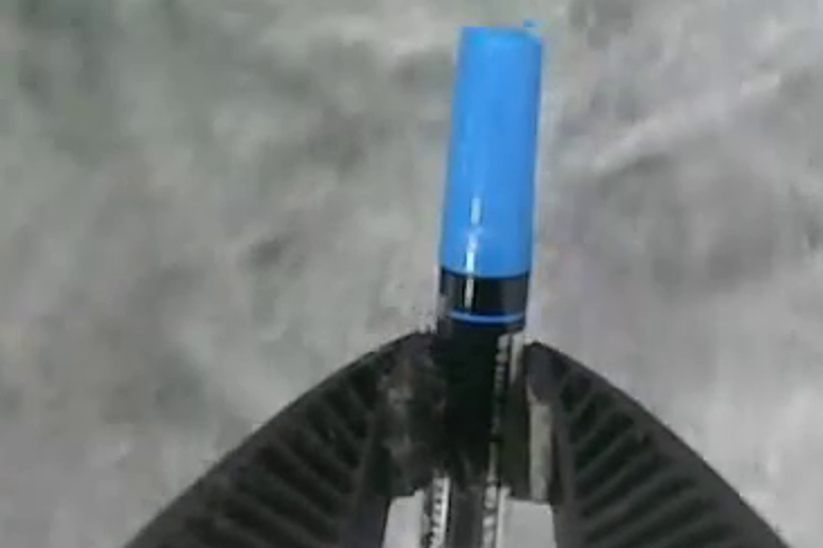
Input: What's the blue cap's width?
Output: 1 cm
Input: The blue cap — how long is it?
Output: 3 cm
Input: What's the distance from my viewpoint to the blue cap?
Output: 12 cm
